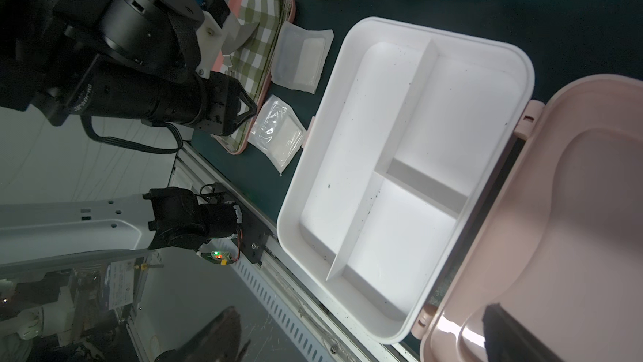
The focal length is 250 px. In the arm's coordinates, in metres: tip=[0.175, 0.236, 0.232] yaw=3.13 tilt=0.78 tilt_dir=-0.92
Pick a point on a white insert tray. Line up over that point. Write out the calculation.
White insert tray: at (427, 94)
Going straight down, the gripper lands at: (426, 275)
Gap right in the picture: about -0.001 m
Gap up in the picture: about 0.134 m
Picture right, in the arm's axes = (cos(yaw), sin(yaw)) = (cos(3.13), sin(3.13)) = (-1.000, 0.012)
Picture up, in the arm's axes = (-sin(yaw), cos(yaw)) = (-0.012, -1.000)
Move = gap right * picture right + gap up * picture up = -0.001 * (-1.000, 0.012) + 0.134 * (-0.012, -1.000) = (-0.001, -0.134) m
Target = tip + move = (0.175, 0.236) + (-0.001, -0.134) = (0.174, 0.102) m
Length of the move = sqrt((-0.001)^2 + (-0.134)^2) = 0.134 m
Lined up before the move (within 0.02 m)? 0.134 >= 0.02, so no
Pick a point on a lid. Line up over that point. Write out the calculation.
Lid: at (583, 256)
Going straight down, the gripper lands at: (426, 275)
Gap right in the picture: about 0.091 m
Gap up in the picture: about 0.016 m
Picture right, in the arm's axes = (cos(yaw), sin(yaw)) = (cos(3.13), sin(3.13)) = (-1.000, 0.012)
Picture up, in the arm's axes = (-sin(yaw), cos(yaw)) = (-0.012, -1.000)
Move = gap right * picture right + gap up * picture up = 0.091 * (-1.000, 0.012) + 0.016 * (-0.012, -1.000) = (-0.091, -0.015) m
Target = tip + move = (0.175, 0.236) + (-0.091, -0.015) = (0.084, 0.221) m
Length of the move = sqrt((-0.091)^2 + (-0.015)^2) = 0.092 m
Lined up before the move (within 0.02 m)? 0.092 >= 0.02, so no
